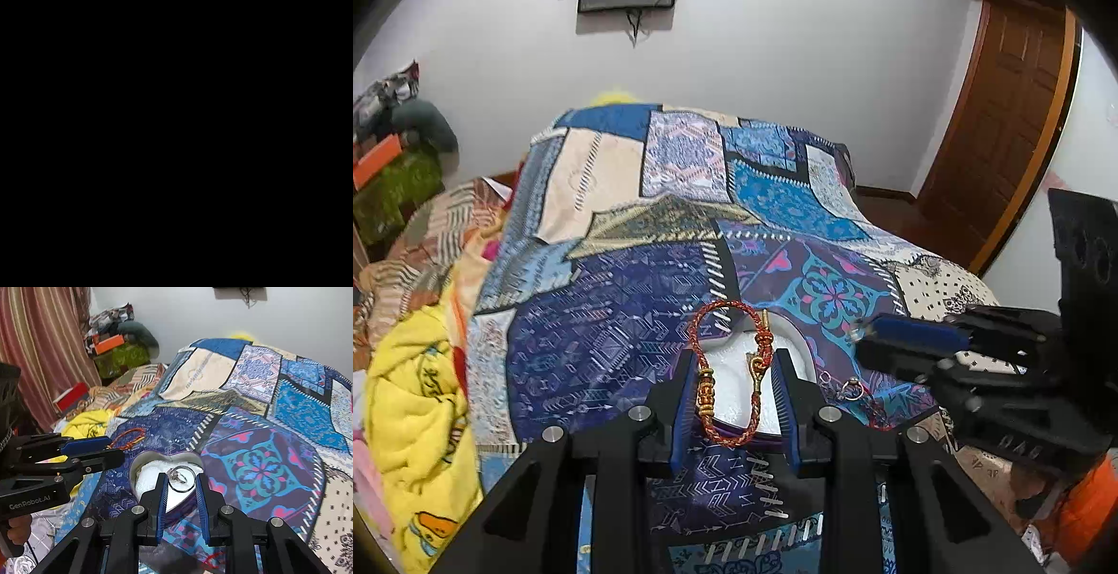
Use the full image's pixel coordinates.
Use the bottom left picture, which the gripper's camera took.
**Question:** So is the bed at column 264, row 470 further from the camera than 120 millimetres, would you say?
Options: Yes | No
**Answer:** Yes

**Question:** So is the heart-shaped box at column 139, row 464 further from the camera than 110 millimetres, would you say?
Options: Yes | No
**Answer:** Yes

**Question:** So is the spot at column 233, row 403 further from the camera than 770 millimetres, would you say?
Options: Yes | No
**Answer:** No

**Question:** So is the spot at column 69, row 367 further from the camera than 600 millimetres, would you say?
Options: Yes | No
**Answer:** Yes

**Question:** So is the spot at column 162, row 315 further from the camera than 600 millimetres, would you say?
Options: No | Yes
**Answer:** Yes

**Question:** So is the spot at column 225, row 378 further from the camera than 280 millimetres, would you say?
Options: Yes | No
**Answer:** Yes

